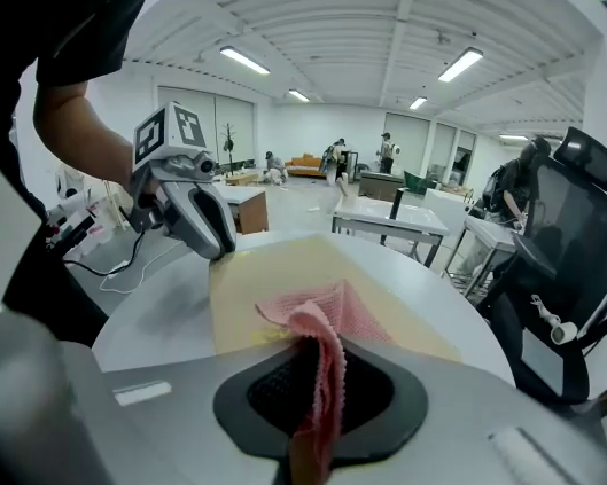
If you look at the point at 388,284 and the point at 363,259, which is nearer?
the point at 388,284

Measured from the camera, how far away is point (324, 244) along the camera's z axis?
22.9 cm

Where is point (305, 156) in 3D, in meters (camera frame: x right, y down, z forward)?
(0.031, -2.813, 5.331)

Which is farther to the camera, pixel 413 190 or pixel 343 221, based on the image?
pixel 413 190

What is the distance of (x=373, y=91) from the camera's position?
3509 millimetres

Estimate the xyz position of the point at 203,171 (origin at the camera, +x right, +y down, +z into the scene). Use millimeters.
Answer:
(-135, -95, 211)

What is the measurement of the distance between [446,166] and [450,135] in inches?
43.92

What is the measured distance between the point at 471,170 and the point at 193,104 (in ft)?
27.14

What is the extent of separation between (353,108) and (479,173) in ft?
16.05

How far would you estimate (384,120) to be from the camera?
4.61 meters

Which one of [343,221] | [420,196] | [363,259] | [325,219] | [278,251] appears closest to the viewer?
[278,251]

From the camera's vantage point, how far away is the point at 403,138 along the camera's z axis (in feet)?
15.50

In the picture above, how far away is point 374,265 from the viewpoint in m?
0.27

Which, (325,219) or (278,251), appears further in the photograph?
(325,219)

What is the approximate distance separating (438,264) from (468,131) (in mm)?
5852

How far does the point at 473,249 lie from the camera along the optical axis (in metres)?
1.37

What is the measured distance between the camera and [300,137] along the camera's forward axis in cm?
539.9

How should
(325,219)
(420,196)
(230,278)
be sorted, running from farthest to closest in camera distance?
(420,196)
(325,219)
(230,278)

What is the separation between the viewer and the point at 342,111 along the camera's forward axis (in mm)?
4753

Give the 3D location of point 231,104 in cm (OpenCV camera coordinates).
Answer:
(-206.0, -372.5, 389.5)

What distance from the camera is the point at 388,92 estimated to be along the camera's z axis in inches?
131.24

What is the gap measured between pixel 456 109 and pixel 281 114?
531.2 centimetres

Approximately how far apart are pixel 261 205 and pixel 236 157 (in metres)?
4.22
